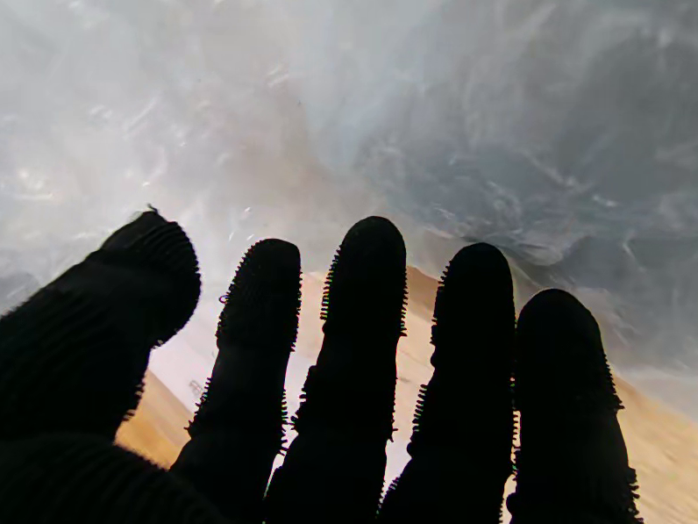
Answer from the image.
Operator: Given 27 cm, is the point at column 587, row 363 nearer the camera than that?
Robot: yes
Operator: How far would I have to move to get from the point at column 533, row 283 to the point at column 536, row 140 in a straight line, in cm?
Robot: about 4.4 cm
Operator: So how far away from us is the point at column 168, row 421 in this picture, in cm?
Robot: about 47.6 cm
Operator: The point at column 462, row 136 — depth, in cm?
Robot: about 10.5 cm
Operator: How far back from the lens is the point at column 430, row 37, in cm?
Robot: about 9.3 cm
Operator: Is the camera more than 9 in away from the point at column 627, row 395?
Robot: no
